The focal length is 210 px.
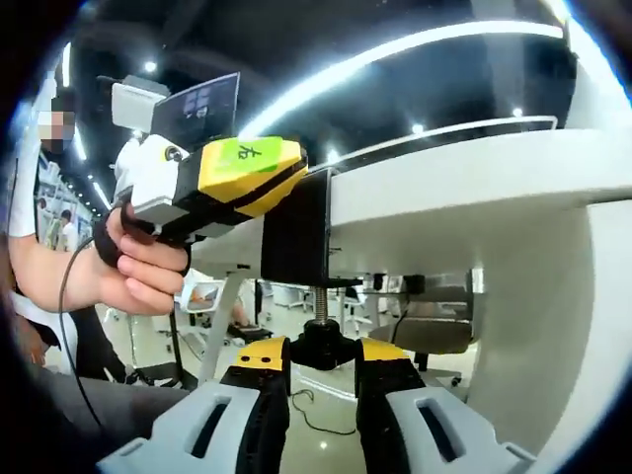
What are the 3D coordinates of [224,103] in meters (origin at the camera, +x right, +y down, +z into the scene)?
(-0.469, -0.625, 0.733)

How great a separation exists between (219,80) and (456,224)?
114.0 centimetres

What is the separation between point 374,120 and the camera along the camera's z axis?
2.64m

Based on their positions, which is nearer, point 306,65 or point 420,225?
point 420,225

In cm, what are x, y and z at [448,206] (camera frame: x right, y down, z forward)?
(4.2, -1.1, 6.3)

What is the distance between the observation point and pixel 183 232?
0.12m

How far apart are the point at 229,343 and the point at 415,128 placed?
11.741ft

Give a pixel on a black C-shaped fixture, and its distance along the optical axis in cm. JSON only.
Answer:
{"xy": [296, 232], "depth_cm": 9.9}

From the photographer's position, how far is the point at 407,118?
2.47m

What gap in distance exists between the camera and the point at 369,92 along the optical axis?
213.5 centimetres

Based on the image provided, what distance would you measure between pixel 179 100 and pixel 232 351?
1.81 meters

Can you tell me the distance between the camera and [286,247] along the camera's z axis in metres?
0.10

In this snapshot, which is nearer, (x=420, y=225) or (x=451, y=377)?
(x=420, y=225)

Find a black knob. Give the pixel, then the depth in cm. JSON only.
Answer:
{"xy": [322, 348], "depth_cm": 9.7}

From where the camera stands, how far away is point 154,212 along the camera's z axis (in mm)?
87

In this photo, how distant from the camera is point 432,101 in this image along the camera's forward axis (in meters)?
2.08

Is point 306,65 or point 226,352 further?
point 306,65

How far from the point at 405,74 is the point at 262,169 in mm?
2724

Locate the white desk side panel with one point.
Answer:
[563, 326]

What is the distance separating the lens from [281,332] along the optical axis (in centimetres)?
205.2
